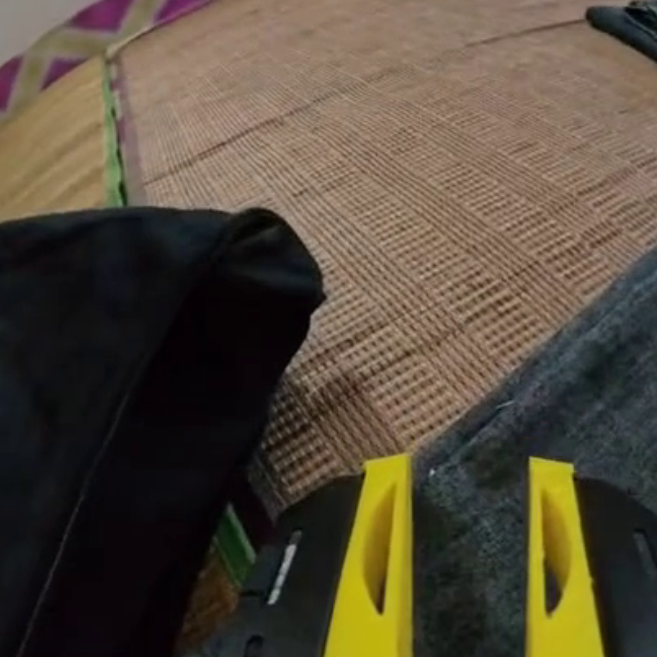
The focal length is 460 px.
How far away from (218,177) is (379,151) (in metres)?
0.165

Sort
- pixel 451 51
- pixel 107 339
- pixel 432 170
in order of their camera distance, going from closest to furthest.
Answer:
pixel 107 339, pixel 432 170, pixel 451 51

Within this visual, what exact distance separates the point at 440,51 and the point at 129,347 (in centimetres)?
55.4

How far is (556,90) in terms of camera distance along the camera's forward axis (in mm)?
433

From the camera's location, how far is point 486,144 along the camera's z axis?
1.277 ft

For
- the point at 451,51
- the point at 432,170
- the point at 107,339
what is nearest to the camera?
the point at 107,339

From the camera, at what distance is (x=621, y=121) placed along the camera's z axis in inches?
14.73

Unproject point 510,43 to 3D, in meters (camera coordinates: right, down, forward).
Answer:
(0.202, -0.392, 0.539)

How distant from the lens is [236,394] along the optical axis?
23.2 centimetres

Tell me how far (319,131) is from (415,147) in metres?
0.117

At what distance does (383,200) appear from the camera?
0.371 metres

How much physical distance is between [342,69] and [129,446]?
0.553 metres

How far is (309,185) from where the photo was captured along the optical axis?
1.359 ft

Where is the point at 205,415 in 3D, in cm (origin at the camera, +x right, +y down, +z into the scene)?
(-6.0, 3.8, 22.0)

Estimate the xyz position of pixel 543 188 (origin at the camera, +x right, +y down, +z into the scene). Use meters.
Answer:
(0.157, -0.117, 0.334)

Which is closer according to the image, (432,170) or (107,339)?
(107,339)

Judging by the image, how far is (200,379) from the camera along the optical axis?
220 millimetres

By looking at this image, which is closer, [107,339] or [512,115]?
[107,339]

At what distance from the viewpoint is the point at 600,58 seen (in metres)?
0.473

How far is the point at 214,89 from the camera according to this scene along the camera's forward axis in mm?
672

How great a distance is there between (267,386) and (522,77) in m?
0.449

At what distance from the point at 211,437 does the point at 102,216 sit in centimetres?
12.0

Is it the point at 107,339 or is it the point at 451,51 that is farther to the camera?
the point at 451,51
